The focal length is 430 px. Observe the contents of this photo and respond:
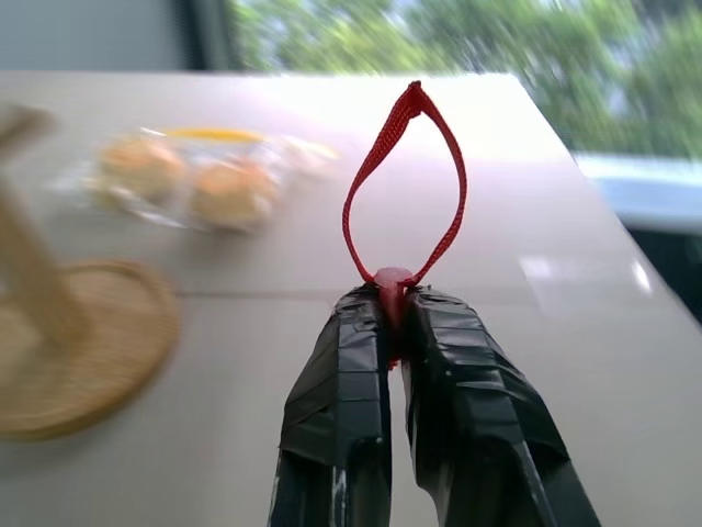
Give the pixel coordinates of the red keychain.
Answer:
(405, 187)

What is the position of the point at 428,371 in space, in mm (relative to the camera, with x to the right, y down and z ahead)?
(13, 17, 67)

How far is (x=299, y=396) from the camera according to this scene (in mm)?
64

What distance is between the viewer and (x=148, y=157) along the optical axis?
0.381 metres

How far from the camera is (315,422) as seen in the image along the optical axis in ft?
0.192

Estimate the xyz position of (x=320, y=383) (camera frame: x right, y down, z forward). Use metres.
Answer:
(-0.003, 0.018, 0.063)

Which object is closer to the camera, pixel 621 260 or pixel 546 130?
pixel 621 260

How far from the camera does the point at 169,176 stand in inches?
14.91

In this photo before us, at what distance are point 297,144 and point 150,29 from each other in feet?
1.865

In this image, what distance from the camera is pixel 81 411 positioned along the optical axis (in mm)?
237

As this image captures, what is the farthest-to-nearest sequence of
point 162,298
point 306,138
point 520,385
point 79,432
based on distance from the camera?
point 306,138
point 162,298
point 79,432
point 520,385

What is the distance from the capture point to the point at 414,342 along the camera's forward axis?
0.077 m

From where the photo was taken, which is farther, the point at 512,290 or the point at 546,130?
the point at 546,130

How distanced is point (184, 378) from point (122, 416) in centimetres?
3.9

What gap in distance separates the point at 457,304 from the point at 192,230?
1.094 ft

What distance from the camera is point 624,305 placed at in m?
0.320

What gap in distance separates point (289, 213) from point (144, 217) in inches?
5.05

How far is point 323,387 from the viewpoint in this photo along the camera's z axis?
0.062 meters
